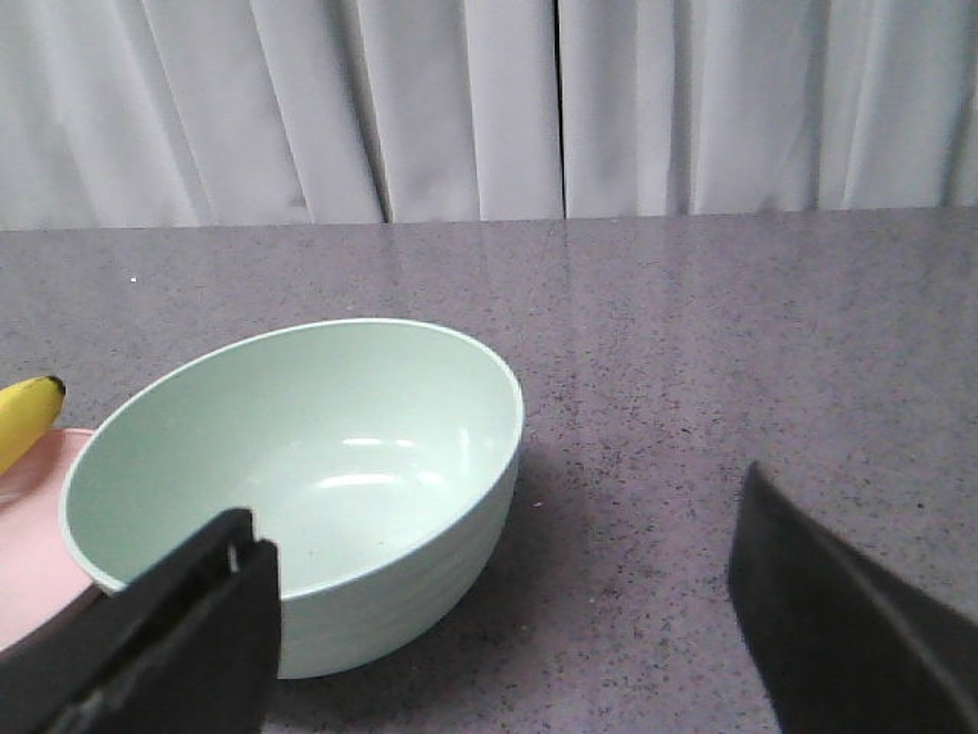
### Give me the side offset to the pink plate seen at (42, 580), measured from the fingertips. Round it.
Roughly 24 cm to the left.

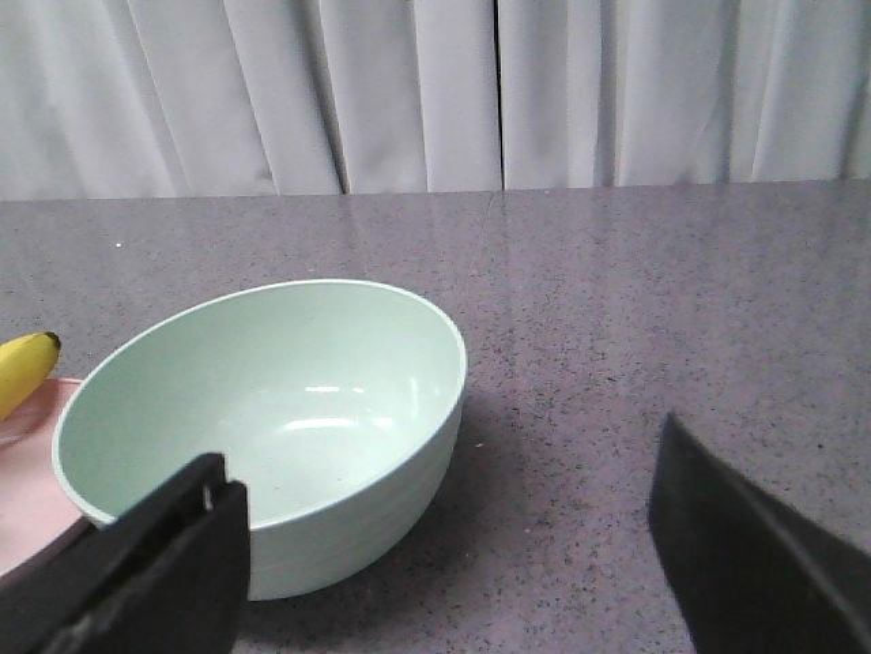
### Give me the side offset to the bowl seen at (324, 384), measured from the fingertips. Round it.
Roughly 7 cm to the left.

